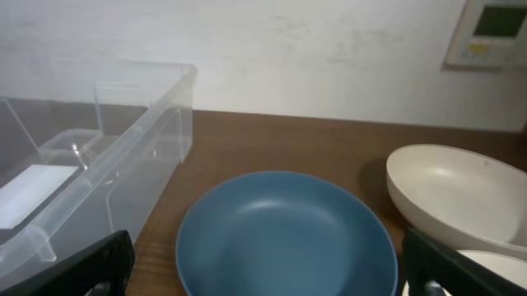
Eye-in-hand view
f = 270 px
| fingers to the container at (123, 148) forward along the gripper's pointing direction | 126 mm |
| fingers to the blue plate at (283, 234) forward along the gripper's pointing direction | 171 mm |
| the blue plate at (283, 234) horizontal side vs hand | right |
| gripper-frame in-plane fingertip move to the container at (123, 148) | left by 113 mm, then down by 21 mm |
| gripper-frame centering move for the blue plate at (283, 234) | right by 25 mm, then down by 153 mm |
